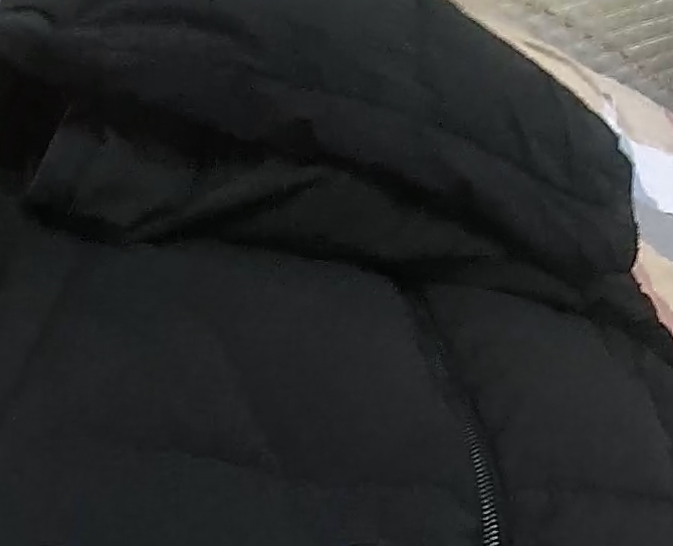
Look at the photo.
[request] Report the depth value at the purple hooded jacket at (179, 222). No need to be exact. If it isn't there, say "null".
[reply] null
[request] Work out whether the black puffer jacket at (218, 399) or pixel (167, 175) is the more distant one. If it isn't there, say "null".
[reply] Pixel (167, 175)
